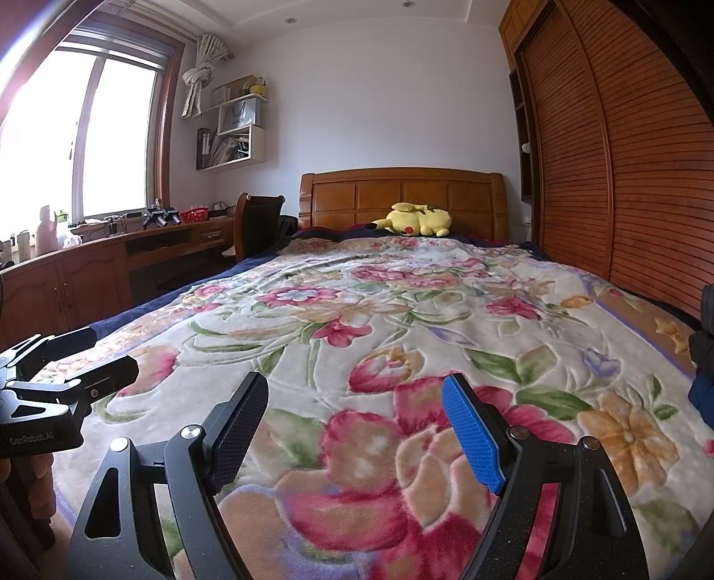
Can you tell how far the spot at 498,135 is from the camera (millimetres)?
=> 1464 mm.
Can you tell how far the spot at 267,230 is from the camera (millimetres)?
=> 1435 mm.
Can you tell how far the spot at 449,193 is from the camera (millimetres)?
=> 1605 mm.
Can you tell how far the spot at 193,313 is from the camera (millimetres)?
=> 570 mm.
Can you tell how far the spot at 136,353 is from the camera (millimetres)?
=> 372 mm.
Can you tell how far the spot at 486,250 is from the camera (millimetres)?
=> 1311 mm.
